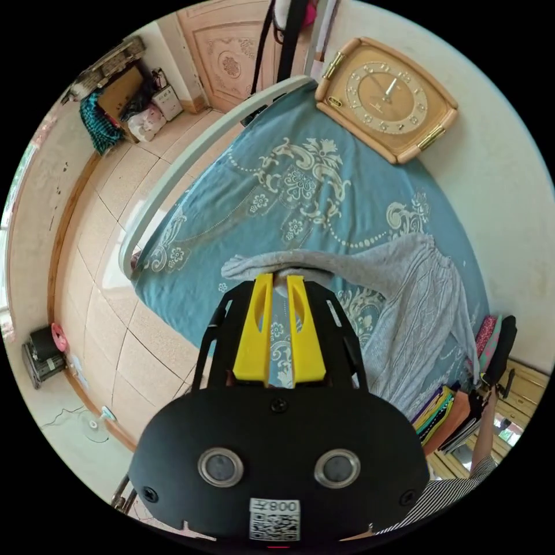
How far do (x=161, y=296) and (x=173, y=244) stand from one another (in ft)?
0.461

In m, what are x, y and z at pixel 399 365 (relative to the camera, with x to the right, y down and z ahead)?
(0.420, 0.291, 0.429)

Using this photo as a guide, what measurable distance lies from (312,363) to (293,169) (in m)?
0.459

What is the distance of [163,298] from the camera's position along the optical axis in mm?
367

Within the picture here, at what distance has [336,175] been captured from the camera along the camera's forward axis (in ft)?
1.266

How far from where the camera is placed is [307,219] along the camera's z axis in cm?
38.9

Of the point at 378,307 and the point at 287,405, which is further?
the point at 378,307

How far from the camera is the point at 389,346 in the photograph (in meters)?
0.422

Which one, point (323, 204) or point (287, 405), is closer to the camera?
point (287, 405)

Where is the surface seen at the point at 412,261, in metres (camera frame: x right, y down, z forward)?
(0.429, -0.068, 0.415)

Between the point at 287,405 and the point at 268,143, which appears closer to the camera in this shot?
the point at 287,405

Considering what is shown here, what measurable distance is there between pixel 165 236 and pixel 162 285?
5.13 inches

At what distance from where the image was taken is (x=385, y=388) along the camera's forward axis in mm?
428

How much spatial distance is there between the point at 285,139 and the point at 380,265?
0.451m

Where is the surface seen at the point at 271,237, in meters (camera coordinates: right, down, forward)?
(-0.019, -0.107, 0.384)

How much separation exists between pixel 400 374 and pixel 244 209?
2.424 ft

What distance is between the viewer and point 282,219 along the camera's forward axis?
0.383 meters

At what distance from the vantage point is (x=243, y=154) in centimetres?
35.5

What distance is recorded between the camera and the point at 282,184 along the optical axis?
0.374 meters

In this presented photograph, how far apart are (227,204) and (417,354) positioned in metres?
0.798

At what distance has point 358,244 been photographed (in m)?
0.405
